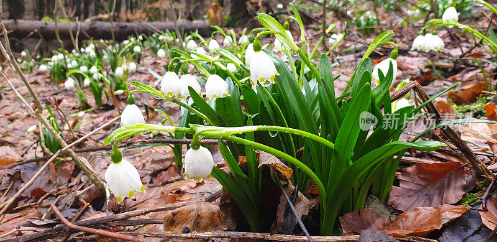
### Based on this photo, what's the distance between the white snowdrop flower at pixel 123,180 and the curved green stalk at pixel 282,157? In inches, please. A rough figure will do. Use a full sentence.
distance from the white snowdrop flower at pixel 123,180 to the curved green stalk at pixel 282,157 is roughly 4in

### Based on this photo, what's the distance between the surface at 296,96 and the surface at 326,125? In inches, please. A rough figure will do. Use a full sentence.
distance from the surface at 296,96 to the surface at 326,125 is roughly 1in

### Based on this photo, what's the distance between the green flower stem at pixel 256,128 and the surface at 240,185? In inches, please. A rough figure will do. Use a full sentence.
distance from the green flower stem at pixel 256,128 to the surface at 240,185 is roughly 3in

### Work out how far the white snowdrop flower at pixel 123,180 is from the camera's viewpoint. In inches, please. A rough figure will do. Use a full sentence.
The camera depth at the white snowdrop flower at pixel 123,180 is 10in.

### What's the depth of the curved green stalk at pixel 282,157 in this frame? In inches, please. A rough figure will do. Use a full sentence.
From where the picture was taken, the curved green stalk at pixel 282,157 is about 10in away.

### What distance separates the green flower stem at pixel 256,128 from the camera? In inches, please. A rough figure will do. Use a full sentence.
The green flower stem at pixel 256,128 lies at roughly 10in from the camera.

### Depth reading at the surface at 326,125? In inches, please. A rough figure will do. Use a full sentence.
Measured from the camera, the surface at 326,125 is 12in away.

